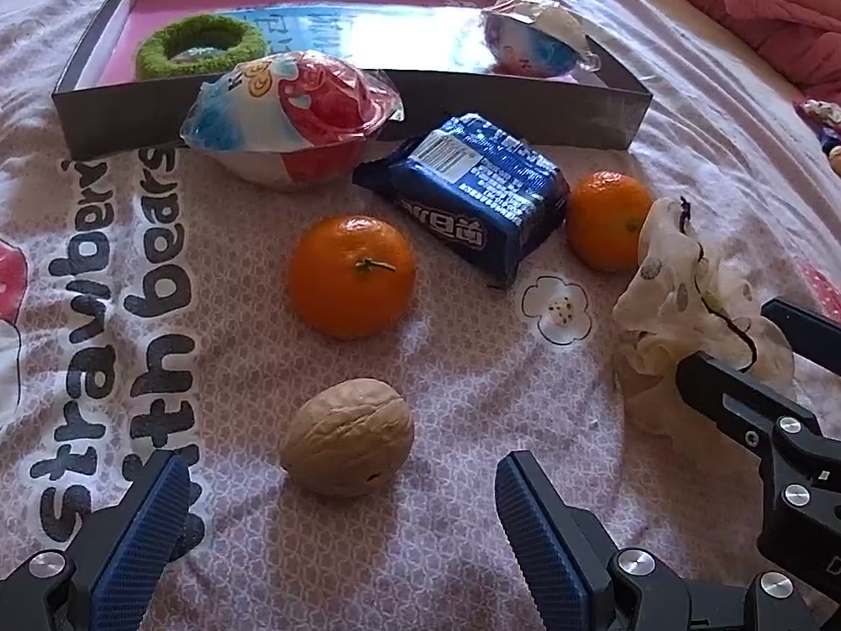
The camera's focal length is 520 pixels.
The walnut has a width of 3.0 centimetres.
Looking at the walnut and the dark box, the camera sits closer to the walnut.
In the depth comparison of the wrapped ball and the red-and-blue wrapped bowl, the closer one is the red-and-blue wrapped bowl.
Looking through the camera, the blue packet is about 17.5 centimetres away.
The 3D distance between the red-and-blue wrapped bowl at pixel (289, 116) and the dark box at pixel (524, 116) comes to 13.4 centimetres.
